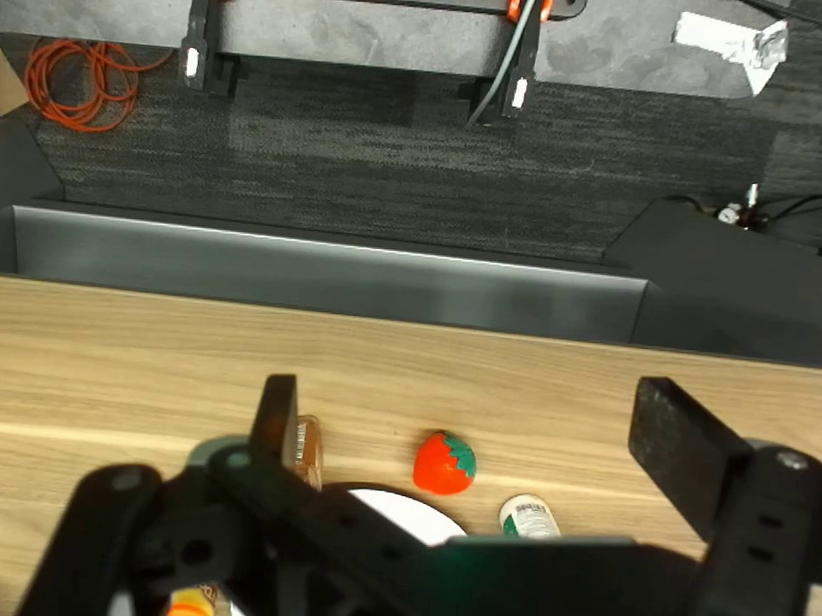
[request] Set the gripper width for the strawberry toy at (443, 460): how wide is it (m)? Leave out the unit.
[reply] 0.046
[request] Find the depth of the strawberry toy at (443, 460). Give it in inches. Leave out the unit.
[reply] 18.4
